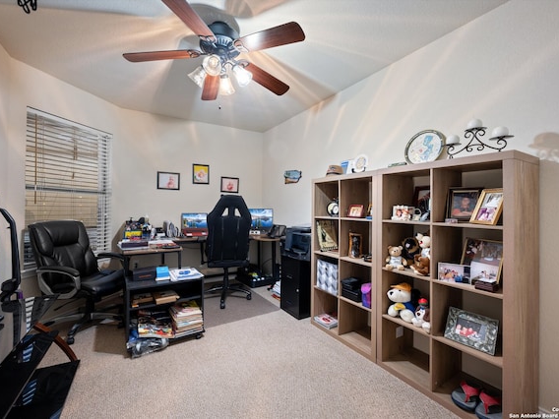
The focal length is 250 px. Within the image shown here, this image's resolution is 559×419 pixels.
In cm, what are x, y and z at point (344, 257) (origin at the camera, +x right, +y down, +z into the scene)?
(60, 44, 233)

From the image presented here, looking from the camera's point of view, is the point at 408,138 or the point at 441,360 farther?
the point at 408,138

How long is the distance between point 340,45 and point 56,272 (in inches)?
122

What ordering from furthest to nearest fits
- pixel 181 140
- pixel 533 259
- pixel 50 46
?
1. pixel 181 140
2. pixel 50 46
3. pixel 533 259

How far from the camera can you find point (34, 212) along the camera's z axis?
255cm

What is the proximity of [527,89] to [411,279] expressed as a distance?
148cm

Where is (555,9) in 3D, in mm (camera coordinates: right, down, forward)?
(1559, -1131, 1442)

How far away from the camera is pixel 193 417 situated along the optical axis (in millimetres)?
1456

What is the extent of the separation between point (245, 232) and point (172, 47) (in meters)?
1.95

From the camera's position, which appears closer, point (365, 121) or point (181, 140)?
point (365, 121)

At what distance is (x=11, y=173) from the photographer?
2249mm

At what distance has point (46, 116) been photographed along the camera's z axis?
2.57 metres

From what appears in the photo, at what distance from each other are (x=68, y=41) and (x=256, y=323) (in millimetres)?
2936

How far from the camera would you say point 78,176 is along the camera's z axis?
2950mm

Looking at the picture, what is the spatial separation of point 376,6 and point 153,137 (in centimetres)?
311

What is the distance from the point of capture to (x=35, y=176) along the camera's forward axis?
254cm

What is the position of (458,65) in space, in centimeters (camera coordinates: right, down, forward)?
(130, -105, 186)

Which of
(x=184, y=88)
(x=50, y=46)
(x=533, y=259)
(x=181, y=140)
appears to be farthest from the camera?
(x=181, y=140)

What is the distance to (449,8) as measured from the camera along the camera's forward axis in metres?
1.66

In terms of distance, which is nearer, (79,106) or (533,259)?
(533,259)

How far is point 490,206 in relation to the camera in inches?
57.5

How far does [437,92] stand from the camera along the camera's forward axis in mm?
1985

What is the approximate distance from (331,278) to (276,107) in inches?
89.2
